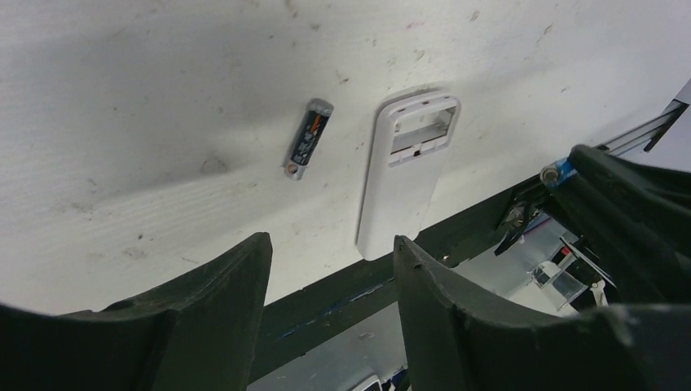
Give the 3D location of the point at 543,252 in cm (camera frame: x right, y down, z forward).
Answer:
(43.6, 11.5, 76.2)

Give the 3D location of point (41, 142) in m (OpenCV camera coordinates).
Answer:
(-0.102, -0.019, 0.117)

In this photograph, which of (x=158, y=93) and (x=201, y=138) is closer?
(x=158, y=93)

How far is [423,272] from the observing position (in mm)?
99

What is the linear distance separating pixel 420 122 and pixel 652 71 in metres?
0.360

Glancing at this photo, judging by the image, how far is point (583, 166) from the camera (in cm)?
16.4

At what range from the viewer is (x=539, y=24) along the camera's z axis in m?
0.219

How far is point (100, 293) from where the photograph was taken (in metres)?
0.175

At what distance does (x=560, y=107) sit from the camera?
0.317 meters

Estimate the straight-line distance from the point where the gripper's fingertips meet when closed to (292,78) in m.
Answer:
0.072

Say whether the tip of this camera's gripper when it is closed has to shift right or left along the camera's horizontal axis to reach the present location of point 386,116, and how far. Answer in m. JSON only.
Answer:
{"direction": "right", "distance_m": 0.028}

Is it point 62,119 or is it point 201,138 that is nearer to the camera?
point 62,119

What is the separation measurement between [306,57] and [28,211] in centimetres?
12.2

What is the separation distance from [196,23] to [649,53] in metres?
0.424

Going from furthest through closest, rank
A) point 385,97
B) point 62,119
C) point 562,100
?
point 562,100
point 385,97
point 62,119

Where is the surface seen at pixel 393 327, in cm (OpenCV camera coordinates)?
(7.1, 18.2, 50.4)

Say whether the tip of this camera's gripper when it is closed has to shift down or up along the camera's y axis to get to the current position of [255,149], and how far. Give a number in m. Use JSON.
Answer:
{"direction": "up", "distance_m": 0.041}

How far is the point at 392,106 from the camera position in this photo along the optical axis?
0.191m

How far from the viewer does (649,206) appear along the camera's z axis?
0.464ft

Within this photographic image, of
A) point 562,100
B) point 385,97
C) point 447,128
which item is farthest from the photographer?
point 562,100

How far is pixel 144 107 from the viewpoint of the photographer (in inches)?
5.02

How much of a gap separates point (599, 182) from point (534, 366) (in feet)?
0.487

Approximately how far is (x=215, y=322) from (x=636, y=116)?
578mm

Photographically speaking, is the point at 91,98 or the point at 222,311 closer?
the point at 222,311

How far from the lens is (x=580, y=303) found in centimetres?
80.6

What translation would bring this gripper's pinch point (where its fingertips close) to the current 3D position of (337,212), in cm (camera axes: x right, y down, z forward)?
(0.1, -0.9, 8.9)

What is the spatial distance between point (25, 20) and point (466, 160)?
10.61 inches
